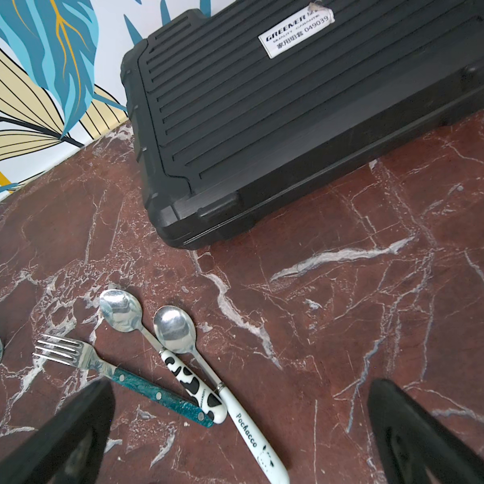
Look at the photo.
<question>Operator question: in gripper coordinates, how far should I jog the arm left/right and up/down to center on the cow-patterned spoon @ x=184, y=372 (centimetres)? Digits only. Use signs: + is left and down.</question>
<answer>[5.2, 12.8]</answer>
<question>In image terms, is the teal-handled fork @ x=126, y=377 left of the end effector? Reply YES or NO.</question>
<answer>YES.</answer>
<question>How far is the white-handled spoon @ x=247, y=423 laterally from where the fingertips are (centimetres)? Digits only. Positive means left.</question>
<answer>-0.6</answer>
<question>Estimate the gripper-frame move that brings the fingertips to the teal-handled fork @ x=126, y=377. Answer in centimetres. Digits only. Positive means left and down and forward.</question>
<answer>[11.4, 14.9, 12.1]</answer>
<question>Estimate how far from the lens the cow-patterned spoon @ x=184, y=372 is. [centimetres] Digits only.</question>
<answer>25.1</answer>
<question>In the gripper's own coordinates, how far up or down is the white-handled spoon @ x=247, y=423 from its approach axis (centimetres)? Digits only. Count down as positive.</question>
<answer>13.5</answer>
